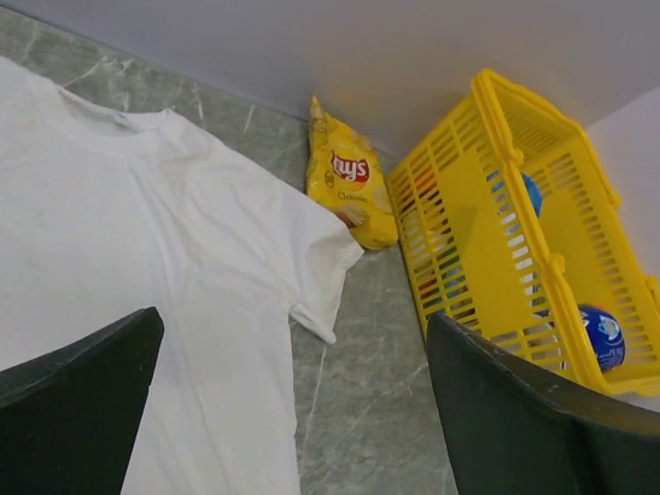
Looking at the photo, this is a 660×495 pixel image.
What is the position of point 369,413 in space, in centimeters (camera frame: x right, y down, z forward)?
(5.1, 21.2, 59.6)

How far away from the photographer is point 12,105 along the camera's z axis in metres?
0.472

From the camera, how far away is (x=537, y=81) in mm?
755

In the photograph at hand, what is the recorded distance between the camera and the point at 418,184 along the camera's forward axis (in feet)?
2.455

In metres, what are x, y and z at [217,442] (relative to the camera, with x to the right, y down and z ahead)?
(-0.111, 0.193, 0.455)

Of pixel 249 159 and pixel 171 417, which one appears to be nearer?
pixel 171 417

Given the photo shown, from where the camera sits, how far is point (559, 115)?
795mm

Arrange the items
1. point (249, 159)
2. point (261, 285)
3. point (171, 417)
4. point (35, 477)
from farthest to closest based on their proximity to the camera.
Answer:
point (249, 159), point (261, 285), point (171, 417), point (35, 477)

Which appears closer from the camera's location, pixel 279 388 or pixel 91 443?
pixel 91 443

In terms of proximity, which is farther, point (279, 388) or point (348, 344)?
point (348, 344)

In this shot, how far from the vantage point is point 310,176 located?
0.672 m

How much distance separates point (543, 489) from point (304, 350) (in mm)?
508

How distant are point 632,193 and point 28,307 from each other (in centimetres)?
85.8

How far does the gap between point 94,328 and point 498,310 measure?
472mm

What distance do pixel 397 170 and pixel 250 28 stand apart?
323 mm

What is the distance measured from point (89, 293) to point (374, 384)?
0.367m

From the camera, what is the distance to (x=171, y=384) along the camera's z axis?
0.452 metres

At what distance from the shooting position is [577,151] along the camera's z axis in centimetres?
83.6

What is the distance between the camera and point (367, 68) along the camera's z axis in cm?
69.1

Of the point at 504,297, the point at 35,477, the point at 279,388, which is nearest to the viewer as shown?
the point at 35,477

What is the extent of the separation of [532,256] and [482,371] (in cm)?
50.3

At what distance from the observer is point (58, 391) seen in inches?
3.44

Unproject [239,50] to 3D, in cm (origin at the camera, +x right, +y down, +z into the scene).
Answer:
(-12.0, -26.0, 62.7)
